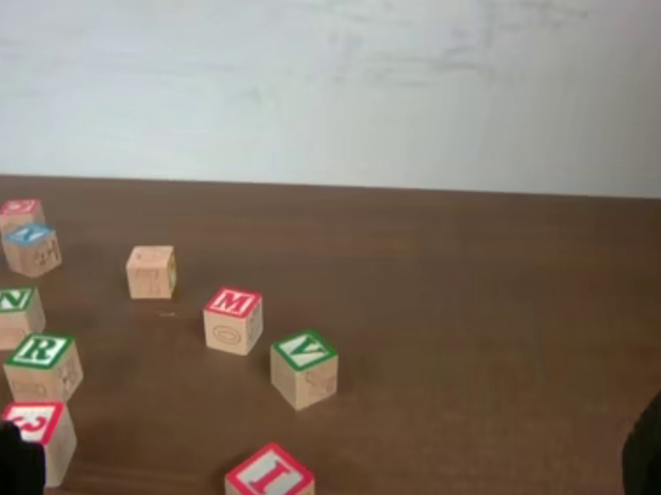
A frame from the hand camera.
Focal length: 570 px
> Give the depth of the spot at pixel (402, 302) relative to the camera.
17.2 inches from the camera.
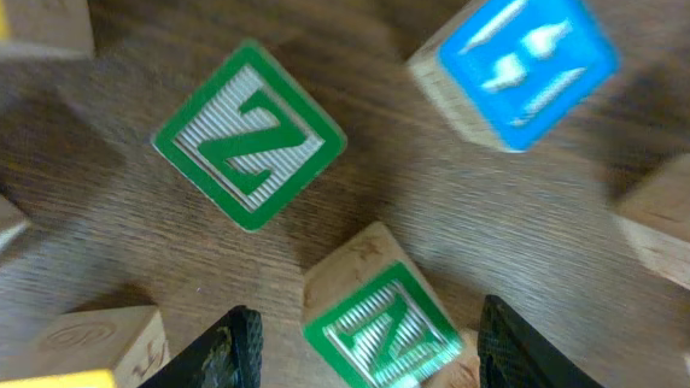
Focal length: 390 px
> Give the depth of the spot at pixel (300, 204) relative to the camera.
4.7 inches from the camera.
